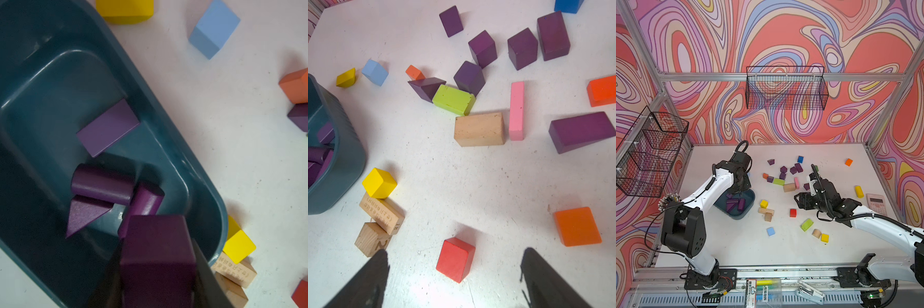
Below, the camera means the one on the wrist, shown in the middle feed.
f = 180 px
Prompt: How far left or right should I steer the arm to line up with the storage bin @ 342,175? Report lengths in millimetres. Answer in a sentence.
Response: Laterally, the storage bin @ 342,175 lies away from the gripper tips by 176 millimetres left.

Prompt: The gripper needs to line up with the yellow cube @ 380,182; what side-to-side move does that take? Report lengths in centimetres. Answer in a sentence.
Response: Relative to the jaws, the side-to-side position of the yellow cube @ 380,182 is 10.8 centimetres left.

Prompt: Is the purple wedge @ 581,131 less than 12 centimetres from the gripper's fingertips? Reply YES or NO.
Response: NO

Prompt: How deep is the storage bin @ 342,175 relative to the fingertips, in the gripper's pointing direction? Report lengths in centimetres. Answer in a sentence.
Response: Depth-wise, along the approach, the storage bin @ 342,175 lies in front of the fingers by 16.9 centimetres.

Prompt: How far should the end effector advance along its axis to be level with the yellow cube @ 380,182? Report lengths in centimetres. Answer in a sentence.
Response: Moving straight along its axis, the tool tip reaches the level of the yellow cube @ 380,182 after 14.9 centimetres.

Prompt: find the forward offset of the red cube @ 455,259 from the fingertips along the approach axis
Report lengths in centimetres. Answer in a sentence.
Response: The approach-axis offset between the TCP and the red cube @ 455,259 is 6.1 centimetres.

